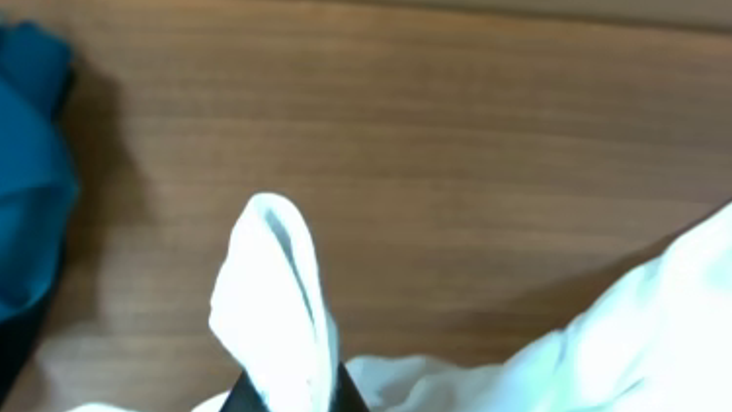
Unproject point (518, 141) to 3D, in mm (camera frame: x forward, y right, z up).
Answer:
(441, 102, 44)

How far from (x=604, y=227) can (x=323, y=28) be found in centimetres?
23.2

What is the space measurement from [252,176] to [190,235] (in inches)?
2.13

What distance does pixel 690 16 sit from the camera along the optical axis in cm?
48.2

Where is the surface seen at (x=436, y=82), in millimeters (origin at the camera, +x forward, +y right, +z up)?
(446, 48, 86)

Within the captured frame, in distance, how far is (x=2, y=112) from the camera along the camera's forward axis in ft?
0.96

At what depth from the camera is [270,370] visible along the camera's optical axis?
90 millimetres

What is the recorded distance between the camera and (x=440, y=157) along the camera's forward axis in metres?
0.43

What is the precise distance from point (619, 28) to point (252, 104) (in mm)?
282

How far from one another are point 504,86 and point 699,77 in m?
0.15

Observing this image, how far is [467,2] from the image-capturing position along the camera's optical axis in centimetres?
46.1

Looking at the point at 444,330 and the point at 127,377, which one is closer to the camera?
the point at 127,377

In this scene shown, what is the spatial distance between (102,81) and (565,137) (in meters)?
0.32

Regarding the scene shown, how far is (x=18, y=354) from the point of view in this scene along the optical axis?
1.112 feet

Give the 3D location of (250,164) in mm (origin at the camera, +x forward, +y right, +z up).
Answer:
(404, -75, 27)

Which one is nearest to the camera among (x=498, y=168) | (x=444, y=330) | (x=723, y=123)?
(x=444, y=330)

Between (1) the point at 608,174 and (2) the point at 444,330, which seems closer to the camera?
(2) the point at 444,330

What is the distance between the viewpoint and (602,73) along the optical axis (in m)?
0.47

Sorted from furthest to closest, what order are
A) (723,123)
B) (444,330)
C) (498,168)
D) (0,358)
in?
(723,123), (498,168), (444,330), (0,358)

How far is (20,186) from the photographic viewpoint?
289mm

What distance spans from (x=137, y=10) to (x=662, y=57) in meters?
0.38

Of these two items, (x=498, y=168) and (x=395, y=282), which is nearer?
(x=395, y=282)

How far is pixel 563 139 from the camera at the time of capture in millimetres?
447
